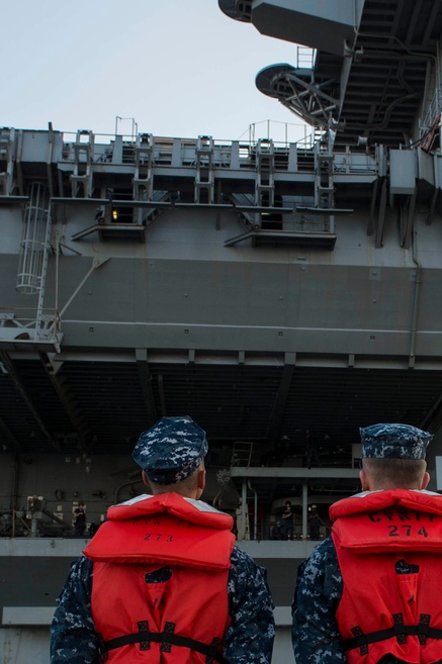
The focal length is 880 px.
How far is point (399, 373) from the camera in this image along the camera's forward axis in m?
15.1

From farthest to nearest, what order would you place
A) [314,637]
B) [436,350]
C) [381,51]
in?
[381,51] → [436,350] → [314,637]

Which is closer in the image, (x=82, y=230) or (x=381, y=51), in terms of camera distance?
(x=82, y=230)

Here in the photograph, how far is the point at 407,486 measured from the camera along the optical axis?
2.74m

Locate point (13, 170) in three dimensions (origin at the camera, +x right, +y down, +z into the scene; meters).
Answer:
(-3.39, -2.63, 15.58)

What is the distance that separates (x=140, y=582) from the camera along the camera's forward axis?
8.61 feet

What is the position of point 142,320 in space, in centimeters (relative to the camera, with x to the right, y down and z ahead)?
(-131, -15, 1528)

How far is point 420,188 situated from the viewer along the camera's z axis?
1544cm

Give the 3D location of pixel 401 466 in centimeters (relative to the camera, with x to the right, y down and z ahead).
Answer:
(57, 43, 273)

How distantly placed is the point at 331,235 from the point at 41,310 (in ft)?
16.2

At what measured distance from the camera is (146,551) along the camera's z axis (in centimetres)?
260

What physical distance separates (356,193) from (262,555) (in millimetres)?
6726

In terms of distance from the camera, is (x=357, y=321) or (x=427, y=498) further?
(x=357, y=321)

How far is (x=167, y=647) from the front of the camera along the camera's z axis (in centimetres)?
255

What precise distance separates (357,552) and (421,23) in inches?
716

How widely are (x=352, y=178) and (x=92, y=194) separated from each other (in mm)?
4435

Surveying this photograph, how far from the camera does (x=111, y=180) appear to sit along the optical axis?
16.1m

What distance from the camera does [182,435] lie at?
2943 mm

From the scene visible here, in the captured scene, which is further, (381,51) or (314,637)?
(381,51)

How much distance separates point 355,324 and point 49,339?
5.10 metres

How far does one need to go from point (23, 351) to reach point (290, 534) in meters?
6.19

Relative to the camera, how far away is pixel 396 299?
15062 mm

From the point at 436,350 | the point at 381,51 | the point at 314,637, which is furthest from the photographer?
the point at 381,51
